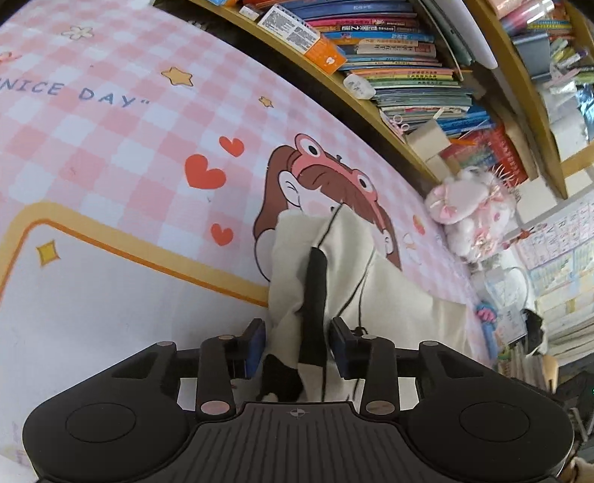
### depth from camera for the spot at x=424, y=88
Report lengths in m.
0.442 meters

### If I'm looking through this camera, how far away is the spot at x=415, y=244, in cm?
39.6 centimeters

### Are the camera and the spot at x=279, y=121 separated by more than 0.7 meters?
no

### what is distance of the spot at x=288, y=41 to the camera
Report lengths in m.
0.356 meters

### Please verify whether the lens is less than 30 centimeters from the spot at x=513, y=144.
no

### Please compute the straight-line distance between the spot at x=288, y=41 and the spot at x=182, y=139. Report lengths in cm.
28.4 centimeters

